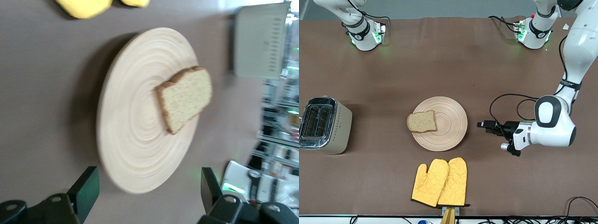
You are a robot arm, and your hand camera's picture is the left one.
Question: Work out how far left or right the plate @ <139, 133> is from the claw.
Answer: Left 33 mm.

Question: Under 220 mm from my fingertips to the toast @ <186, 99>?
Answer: No.

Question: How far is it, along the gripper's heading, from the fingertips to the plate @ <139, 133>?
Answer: Approximately 227 mm.

